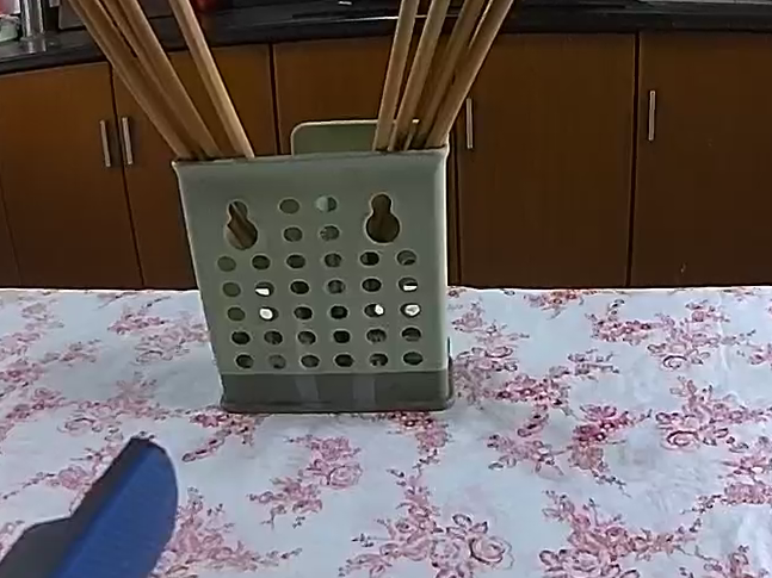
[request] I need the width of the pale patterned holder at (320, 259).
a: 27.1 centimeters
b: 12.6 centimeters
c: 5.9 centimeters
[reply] b: 12.6 centimeters
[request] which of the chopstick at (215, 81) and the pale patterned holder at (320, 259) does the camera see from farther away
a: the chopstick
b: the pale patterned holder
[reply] b: the pale patterned holder
